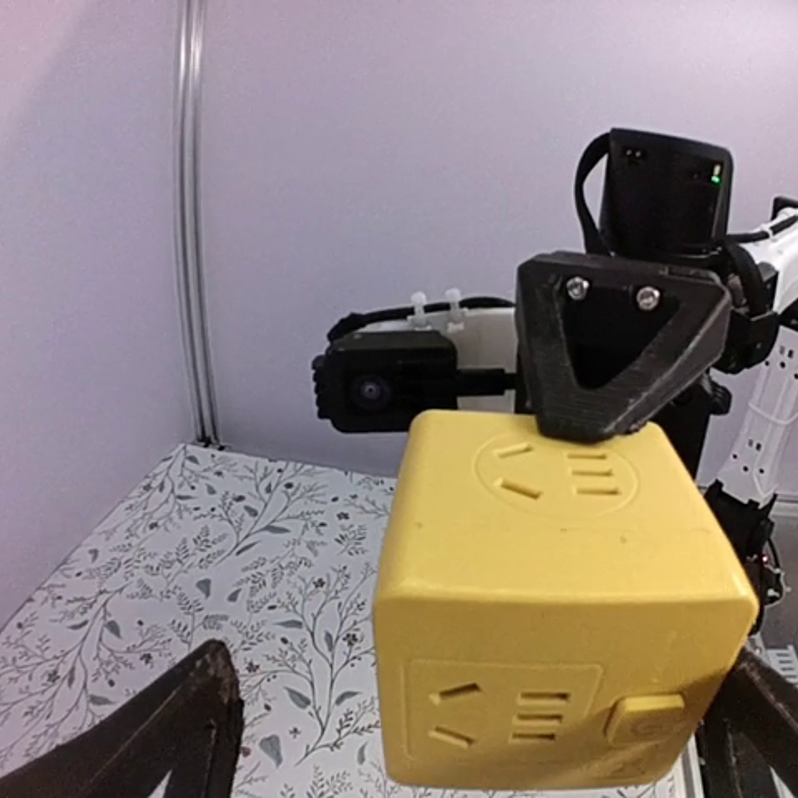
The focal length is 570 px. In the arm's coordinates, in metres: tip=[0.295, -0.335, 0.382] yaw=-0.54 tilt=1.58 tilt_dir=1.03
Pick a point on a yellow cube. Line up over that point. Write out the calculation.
Yellow cube: pixel (567, 605)
Where the gripper would land: (470, 683)
Gap right in the image: about 0.011 m
Gap up in the image: about -0.007 m (measured in the arm's xy plane; from this camera angle, the point appears above the landing spot)
Image right, in the arm's axes = (cos(yaw), sin(yaw)) = (cos(-0.54), sin(-0.54)) = (0.858, -0.514)
Image up, in the arm's axes = (-sin(yaw), cos(yaw)) = (0.514, 0.858)
Move = gap right * image right + gap up * image up = 0.011 * (0.858, -0.514) + (-0.007) * (0.514, 0.858) = (0.006, -0.012) m
Goal = tip + move = (0.295, -0.335) + (0.006, -0.012) = (0.301, -0.347) m
Distance to move = sqrt(0.006^2 + (-0.012)^2) = 0.013 m
Lined up to begin with (within 0.02 m)? 0.013 < 0.02, so yes
